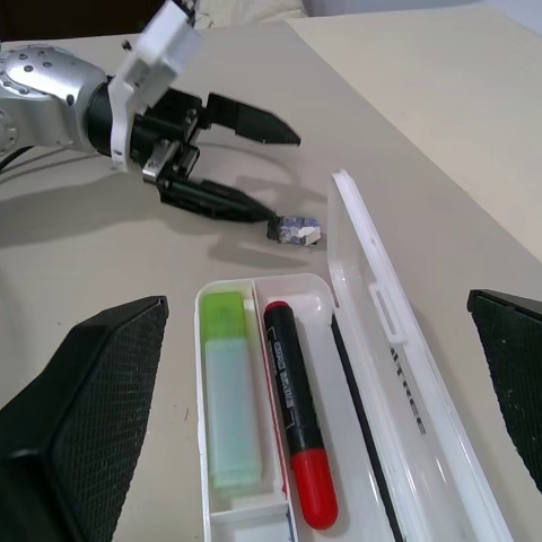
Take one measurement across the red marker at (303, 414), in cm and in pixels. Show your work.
Actual size ≈ 1.7 cm
Endpoints: (283, 419), (315, 412)
Apparent size = sqrt((315 - 283)^2 + (419 - 412)^2) = 33 px
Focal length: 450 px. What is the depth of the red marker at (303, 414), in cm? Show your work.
Distance from the camera = focal length * actual size / apparent size = 450 * 1.7 / 33 = 23.2 cm
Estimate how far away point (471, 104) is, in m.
0.48
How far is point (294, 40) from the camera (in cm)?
56.3
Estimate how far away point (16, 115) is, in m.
0.28
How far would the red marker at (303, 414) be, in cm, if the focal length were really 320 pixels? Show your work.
Distance from the camera = focal length * actual size / apparent size = 320 * 1.7 / 33 = 16.5 cm
